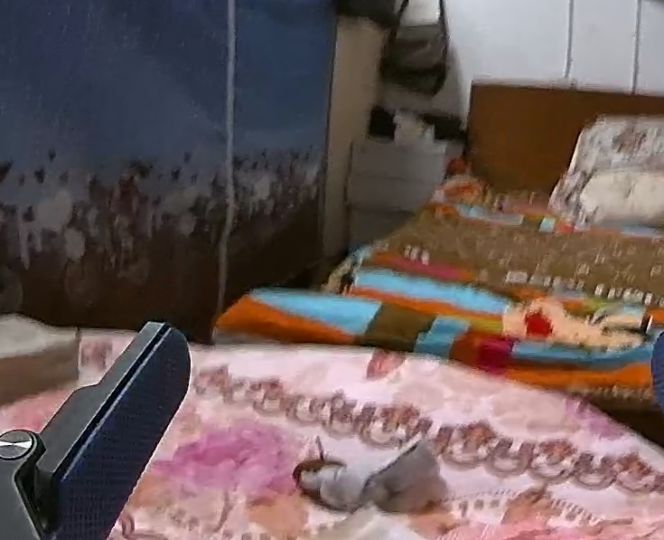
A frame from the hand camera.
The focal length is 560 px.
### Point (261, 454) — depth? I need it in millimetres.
308 mm.

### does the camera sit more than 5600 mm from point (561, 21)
No.

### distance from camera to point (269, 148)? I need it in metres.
1.590 m.

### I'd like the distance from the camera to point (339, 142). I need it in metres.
2.217 m.

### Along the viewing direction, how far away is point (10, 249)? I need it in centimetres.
84.1 cm.

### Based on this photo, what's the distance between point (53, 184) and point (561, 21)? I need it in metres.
2.339 m.

